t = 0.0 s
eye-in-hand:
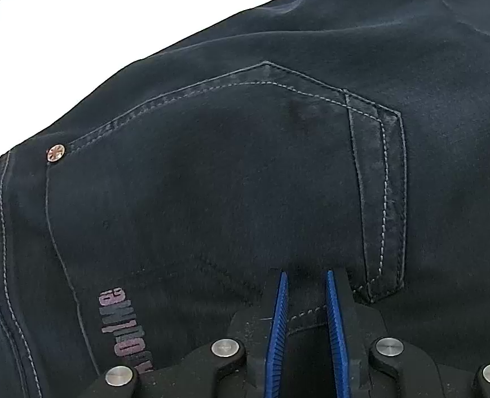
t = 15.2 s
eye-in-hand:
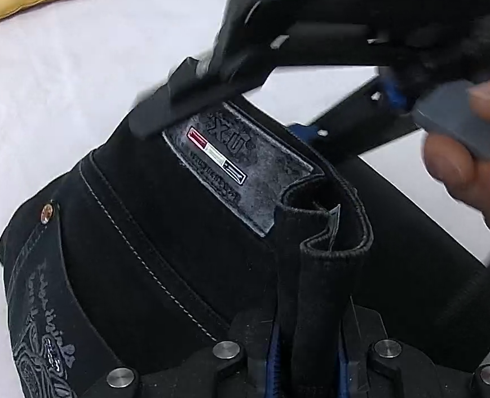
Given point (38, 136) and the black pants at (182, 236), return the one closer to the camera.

The black pants at (182, 236).

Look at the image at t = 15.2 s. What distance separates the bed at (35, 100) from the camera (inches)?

About 16 in.

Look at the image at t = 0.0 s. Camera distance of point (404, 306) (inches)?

About 4 in.

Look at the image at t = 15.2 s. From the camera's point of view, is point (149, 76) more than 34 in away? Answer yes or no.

No.

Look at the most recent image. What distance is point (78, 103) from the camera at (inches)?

About 15 in.

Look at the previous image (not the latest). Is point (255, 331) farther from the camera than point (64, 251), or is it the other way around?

Point (64, 251).

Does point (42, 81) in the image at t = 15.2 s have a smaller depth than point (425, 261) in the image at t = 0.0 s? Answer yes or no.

No.

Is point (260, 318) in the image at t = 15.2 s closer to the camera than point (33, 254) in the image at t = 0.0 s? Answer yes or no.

Yes.

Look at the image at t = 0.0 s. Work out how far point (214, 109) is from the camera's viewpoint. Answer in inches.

About 5 in.

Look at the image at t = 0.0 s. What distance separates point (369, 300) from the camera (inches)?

About 5 in.

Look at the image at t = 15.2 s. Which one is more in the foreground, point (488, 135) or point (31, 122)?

Point (488, 135).

